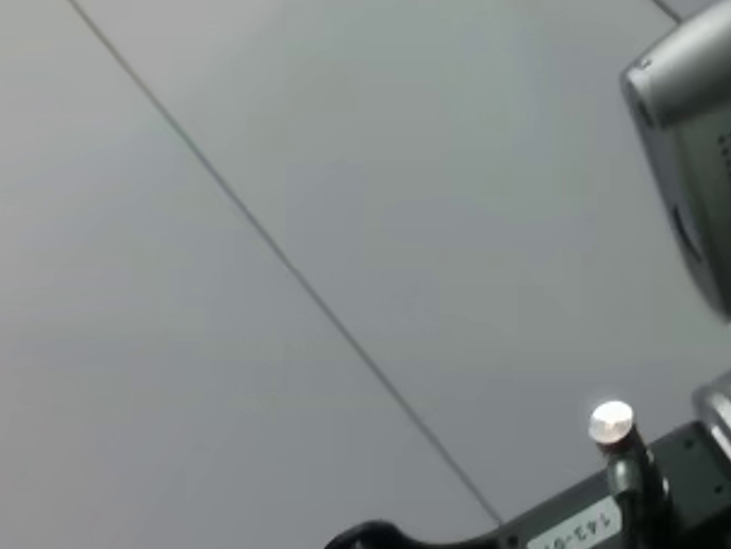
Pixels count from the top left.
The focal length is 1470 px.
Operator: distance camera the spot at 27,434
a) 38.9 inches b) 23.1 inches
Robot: b
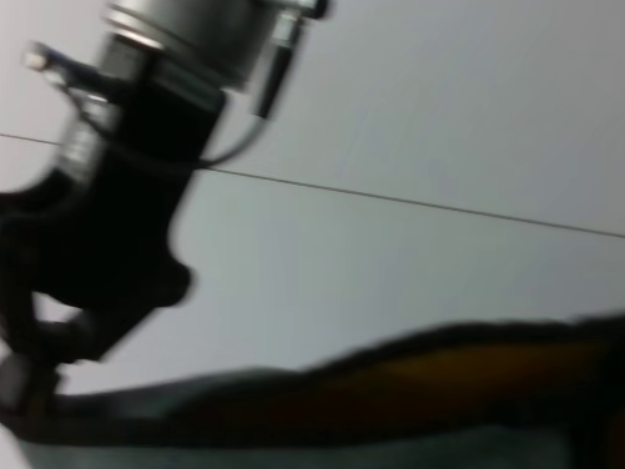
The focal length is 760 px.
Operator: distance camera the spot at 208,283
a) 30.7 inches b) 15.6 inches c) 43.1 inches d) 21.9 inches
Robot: d
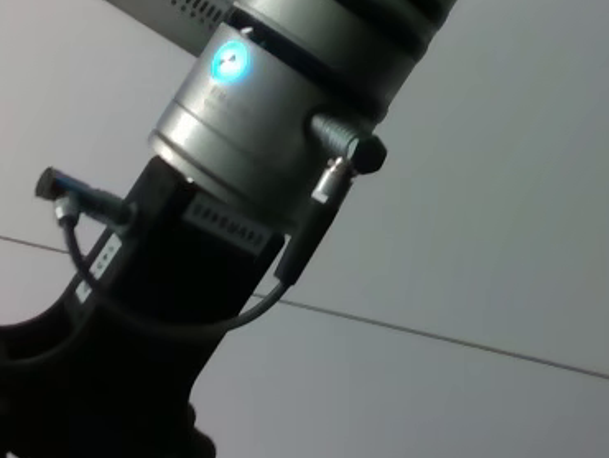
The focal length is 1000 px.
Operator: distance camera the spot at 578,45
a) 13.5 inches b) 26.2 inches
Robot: b
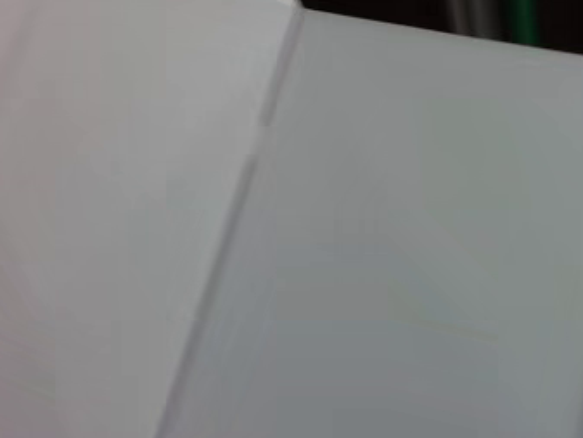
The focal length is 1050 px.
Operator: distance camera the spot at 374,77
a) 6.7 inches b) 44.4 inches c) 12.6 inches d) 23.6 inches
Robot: b
